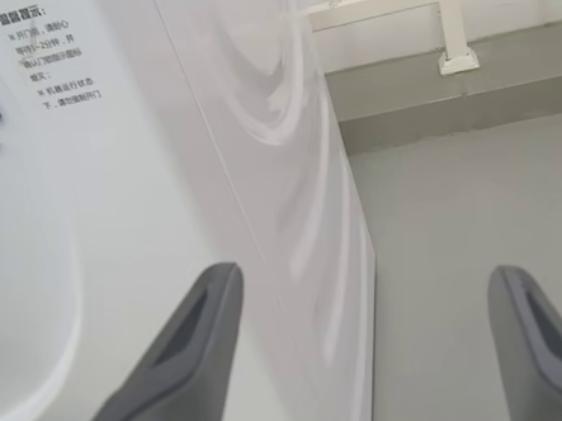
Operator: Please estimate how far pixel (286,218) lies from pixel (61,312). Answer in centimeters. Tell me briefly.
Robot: ~16.9 cm
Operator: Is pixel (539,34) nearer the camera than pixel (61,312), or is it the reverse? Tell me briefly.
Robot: Pixel (61,312).
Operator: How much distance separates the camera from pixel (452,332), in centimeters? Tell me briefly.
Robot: 73.0 cm or so.
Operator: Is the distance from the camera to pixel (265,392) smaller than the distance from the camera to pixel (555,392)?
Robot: No.
